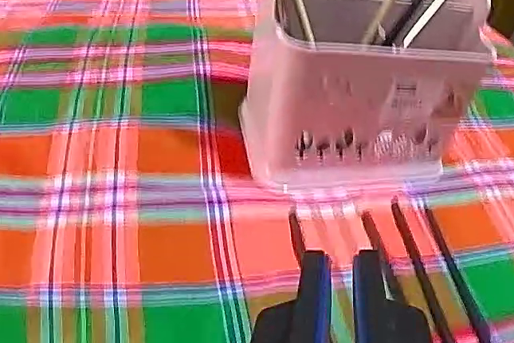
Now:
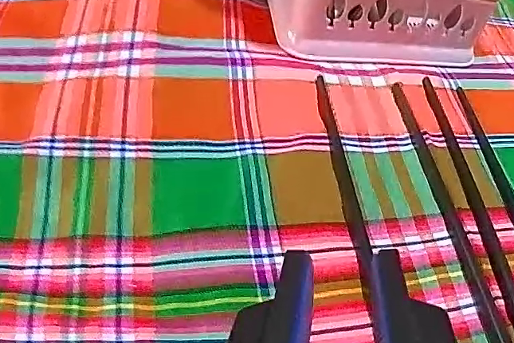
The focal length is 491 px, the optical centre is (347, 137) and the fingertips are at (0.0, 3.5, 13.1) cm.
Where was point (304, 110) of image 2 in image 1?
[278, 248]
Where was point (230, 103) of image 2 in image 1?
[210, 245]
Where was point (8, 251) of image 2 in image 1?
out of view
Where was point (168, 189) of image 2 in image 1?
[159, 333]
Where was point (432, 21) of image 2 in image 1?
[400, 140]
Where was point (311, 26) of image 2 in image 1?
[282, 160]
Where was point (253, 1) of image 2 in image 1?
[228, 130]
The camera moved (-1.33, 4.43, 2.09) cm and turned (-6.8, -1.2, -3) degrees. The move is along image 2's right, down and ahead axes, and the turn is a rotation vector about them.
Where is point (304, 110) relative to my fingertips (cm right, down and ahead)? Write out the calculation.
Match in image 1: (278, 248)
Lens distortion: small
Corrected for the turn = (278, 248) rotated by (6.8, 1.2, 3) degrees = (286, 184)
Disparity in y = 184 - 110 = 74 px
Pixels from centre = 184 - 137 = 47 px
Depth = (focal length × move down - pixels from centre × move ahead) / disparity = (491 × 4.43 - 47 × 2.09) / 74 = (2175.13 - 98.23) / 74 = 2076.9 / 74 = 28.1 cm
Right of the camera = (x - centre x) × depth / focal length = (304 - 347) × 28.1 / 491 = -2.5 cm
Down from the camera = (y - centre y) × depth / focal length = (110 - 137) × 28.1 / 491 = -1.5 cm
Offset = (right, down, depth) - fingertips = (-2.5, -1.5, 28.1) - (0.0, 3.5, 13.1) = (-2.5, -5.0, 15.0) cm
Is that point where the fingertips would close? no
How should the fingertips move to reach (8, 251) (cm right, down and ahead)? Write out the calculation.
Match in image 1: out of view, so can't triangulate
Estimated depth ≈ 16.8 cm
Right of the camera ≈ -14.4 cm
Down from the camera ≈ 4.8 cm
Offset = (right, down, depth) - fingertips = (-14.4, 4.8, 16.8) - (0.0, 3.5, 13.1) = (-14.4, 1.3, 3.7) cm
Is that point where the fingertips would close? no
